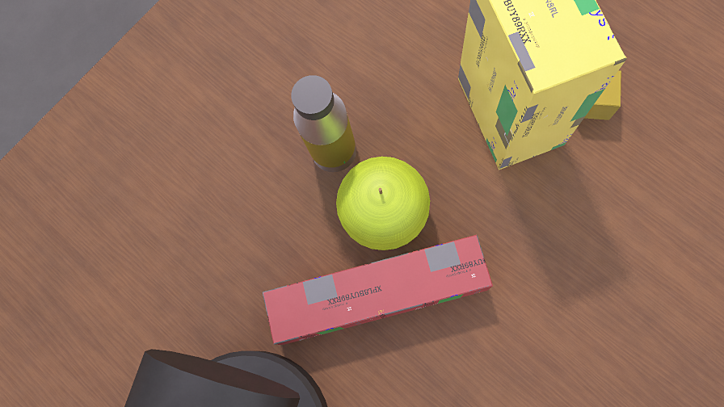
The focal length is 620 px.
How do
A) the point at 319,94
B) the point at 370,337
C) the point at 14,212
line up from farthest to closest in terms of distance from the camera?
the point at 14,212, the point at 370,337, the point at 319,94

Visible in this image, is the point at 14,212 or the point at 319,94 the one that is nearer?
the point at 319,94

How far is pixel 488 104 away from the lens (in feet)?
1.671

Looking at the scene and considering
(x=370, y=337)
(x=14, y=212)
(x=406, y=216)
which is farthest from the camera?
(x=14, y=212)

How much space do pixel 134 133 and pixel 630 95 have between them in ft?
1.528

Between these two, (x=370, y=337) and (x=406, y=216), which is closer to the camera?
(x=406, y=216)

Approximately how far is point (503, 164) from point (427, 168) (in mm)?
68

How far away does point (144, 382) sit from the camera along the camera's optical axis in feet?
1.174

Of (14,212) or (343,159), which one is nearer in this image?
(343,159)

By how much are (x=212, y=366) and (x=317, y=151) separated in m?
0.194

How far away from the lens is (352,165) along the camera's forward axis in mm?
570

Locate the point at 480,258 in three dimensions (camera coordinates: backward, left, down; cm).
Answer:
(-50.2, -9.6, 4.5)

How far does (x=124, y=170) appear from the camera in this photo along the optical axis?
58.8 cm

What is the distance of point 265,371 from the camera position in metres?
0.499

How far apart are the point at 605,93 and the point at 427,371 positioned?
0.282 m

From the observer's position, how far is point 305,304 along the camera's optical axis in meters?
0.505

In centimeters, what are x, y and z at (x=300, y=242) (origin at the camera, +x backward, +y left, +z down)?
(-55.7, 5.6, 3.5)

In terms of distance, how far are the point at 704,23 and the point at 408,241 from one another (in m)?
0.348

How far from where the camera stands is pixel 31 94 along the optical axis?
0.939 metres

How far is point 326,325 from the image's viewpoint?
0.500 m

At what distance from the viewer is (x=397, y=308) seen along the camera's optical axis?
0.498 m

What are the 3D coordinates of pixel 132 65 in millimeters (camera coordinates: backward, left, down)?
(-613, 228, -136)

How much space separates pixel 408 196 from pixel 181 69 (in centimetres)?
27.5
